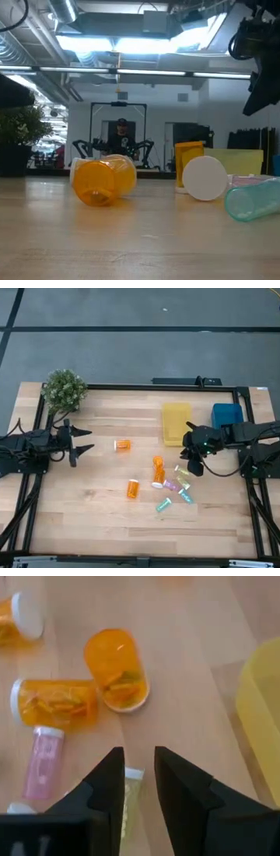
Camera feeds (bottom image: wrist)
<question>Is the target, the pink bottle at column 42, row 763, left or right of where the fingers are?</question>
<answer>Hmm, left.</answer>
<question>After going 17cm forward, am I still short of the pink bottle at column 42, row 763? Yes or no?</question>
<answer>No</answer>
